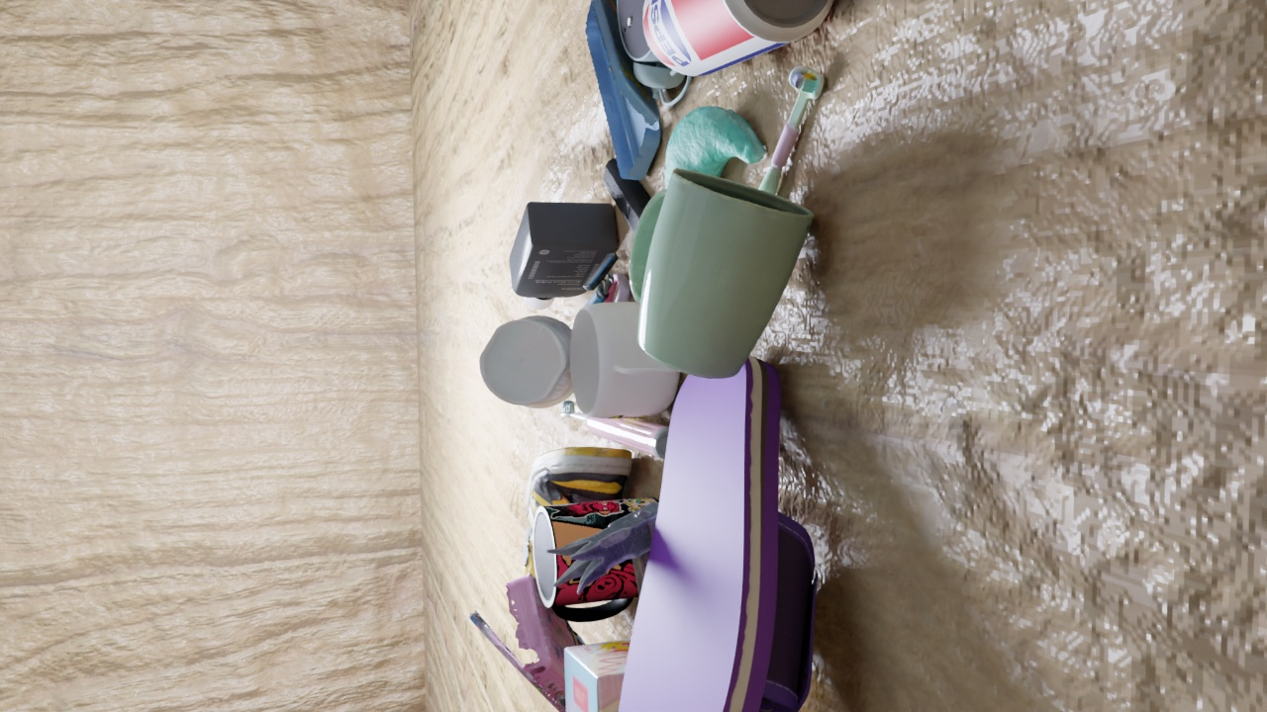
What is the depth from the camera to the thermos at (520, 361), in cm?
85.4
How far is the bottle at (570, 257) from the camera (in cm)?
91.4
